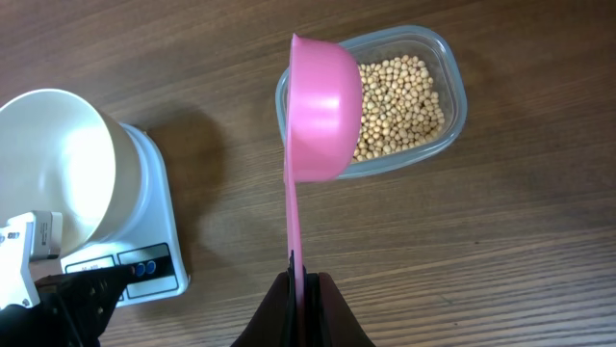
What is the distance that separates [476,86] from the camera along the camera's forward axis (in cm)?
32.6

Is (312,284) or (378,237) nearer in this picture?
(312,284)

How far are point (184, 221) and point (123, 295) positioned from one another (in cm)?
11.0

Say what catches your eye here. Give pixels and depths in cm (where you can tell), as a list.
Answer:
- scale [159,260]: 35.3 cm
- bowl [53,164]: 35.9 cm
- pink scoop [322,107]

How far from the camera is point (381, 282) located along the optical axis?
1.067 ft

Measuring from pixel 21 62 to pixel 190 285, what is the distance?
0.41m

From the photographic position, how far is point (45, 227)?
0.894 ft

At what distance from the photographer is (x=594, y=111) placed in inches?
11.95

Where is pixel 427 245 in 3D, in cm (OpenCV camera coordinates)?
(12.7, 7.4, 32.0)

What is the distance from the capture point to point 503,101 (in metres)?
0.32

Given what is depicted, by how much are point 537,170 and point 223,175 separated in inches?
13.14

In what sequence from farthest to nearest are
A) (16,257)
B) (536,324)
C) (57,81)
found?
(57,81)
(536,324)
(16,257)

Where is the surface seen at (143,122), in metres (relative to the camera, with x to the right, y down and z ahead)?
(-0.206, -0.064, 0.397)

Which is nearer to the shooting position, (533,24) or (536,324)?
(536,324)

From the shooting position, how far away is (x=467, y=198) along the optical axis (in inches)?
12.51

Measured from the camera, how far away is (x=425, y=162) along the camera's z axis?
1.078 ft

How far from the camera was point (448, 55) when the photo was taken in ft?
0.86

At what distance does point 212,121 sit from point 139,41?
0.519 ft
